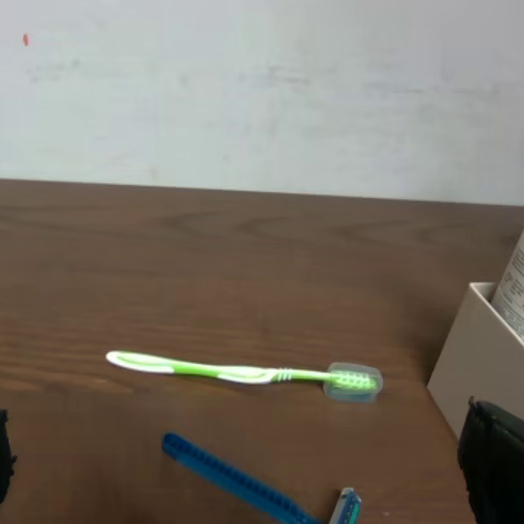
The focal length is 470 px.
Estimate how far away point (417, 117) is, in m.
0.57
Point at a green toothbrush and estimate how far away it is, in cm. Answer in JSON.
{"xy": [354, 383], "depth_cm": 31.4}
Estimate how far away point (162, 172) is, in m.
0.60
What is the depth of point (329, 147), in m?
0.59
